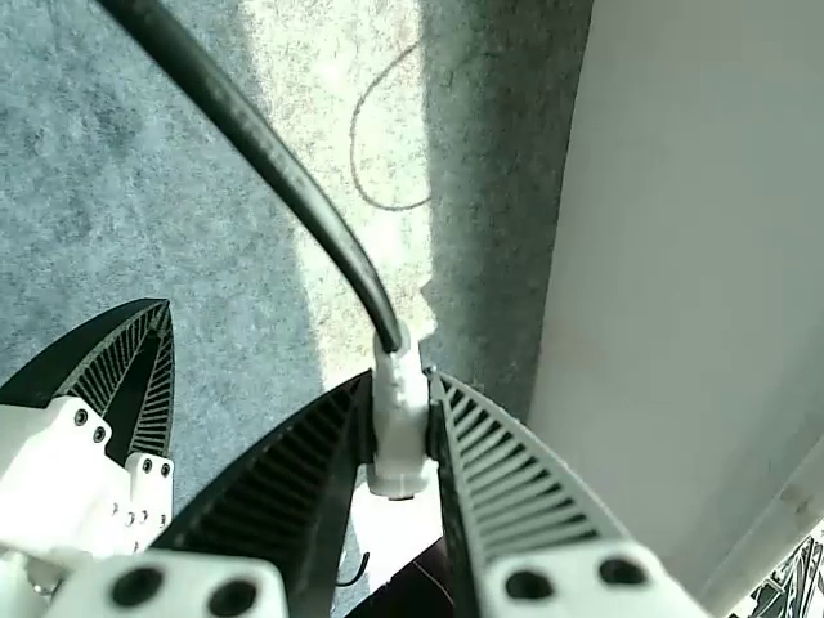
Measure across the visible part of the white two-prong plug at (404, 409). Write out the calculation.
Real span ≈ 1.1 cm
Edge pixels: (372, 408), (427, 410)
Apparent span = √((427 − 372)² + (410 − 408)²) = 55 px
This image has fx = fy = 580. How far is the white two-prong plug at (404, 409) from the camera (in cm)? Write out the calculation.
Distance = focal length × real span ÷ apparent span = 580 × 1.1 ÷ 55 = 11.6 cm
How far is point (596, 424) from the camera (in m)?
0.566
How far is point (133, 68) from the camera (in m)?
0.228
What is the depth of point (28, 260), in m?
0.242
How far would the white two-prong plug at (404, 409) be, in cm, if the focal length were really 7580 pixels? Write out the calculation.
Distance = focal length × real span ÷ apparent span = 7580 × 1.1 ÷ 55 = 151.6 cm
